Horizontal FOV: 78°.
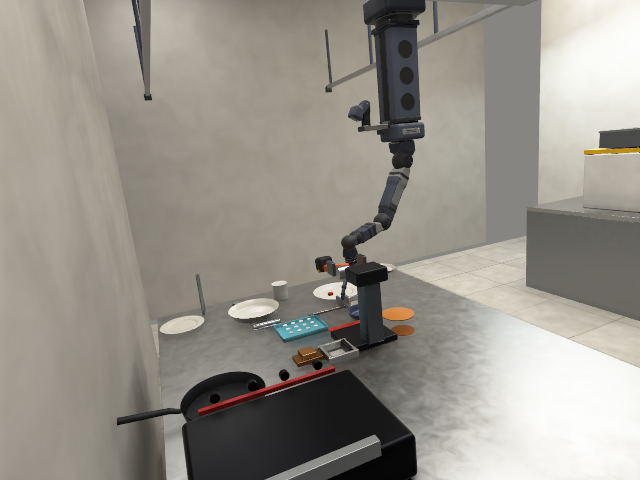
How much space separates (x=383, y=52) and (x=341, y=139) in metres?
3.256

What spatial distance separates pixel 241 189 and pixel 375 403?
13.041 ft

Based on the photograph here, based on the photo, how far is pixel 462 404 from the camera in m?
1.216

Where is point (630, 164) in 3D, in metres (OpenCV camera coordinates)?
(2.704, -0.658, 3.439)

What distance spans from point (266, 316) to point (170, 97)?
3325mm

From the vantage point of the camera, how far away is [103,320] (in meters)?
1.351

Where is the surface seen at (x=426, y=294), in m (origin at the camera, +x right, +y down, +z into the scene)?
(0.571, 0.292, 2.118)

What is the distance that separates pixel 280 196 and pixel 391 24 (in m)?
3.260

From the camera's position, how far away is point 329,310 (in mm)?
2021

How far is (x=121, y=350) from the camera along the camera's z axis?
161.4cm

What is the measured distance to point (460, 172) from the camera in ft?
19.697

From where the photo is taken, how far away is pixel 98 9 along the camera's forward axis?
3.911m

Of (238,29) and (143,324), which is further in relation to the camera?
(238,29)

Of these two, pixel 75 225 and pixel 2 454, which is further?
pixel 75 225

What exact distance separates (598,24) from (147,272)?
5619mm

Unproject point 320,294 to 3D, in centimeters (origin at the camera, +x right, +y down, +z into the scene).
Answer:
(0.3, 30.9, 223.9)

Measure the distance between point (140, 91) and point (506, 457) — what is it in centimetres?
448.5

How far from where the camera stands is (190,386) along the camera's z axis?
1.472m

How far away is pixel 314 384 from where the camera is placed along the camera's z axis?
1.192 m

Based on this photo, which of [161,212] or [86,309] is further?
[161,212]

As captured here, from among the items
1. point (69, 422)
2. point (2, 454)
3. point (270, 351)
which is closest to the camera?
point (2, 454)

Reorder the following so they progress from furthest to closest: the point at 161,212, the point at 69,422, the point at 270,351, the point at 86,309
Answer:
the point at 161,212 > the point at 270,351 > the point at 86,309 > the point at 69,422

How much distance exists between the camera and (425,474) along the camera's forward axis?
975mm
